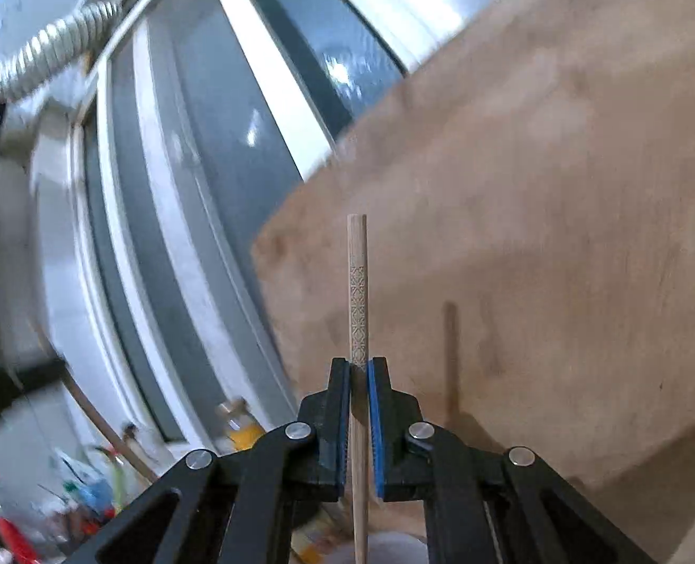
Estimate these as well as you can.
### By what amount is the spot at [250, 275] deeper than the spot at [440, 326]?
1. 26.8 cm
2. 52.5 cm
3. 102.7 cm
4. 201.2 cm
1.

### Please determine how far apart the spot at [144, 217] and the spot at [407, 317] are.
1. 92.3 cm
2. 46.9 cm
2.

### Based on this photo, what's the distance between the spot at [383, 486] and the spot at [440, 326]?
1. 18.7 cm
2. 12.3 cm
2.

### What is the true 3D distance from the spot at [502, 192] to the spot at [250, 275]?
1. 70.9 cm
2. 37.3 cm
2.

